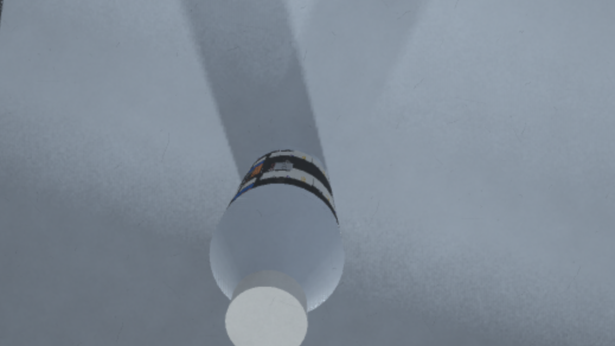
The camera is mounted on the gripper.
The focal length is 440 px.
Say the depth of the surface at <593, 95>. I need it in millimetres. 321mm.
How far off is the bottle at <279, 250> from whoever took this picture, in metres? 0.180m.
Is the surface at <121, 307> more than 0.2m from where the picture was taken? Yes.
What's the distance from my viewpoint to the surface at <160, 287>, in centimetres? 35.7cm.
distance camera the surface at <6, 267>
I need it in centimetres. 35.2cm.
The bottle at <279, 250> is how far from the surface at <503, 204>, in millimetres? 228mm.
